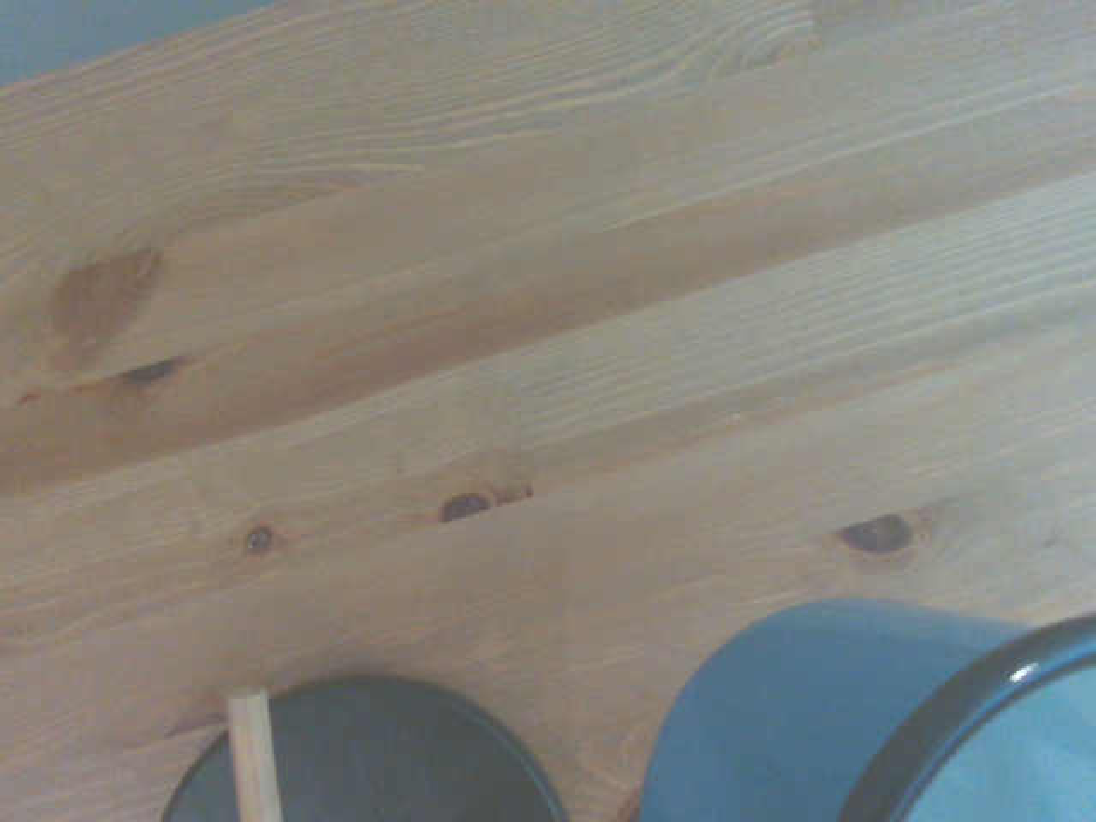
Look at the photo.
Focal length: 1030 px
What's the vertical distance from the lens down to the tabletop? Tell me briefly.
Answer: The camera is at 40.1cm.
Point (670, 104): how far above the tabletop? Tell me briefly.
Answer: Its height is 0.0cm.
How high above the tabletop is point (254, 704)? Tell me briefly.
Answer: Its height is 14.0cm.
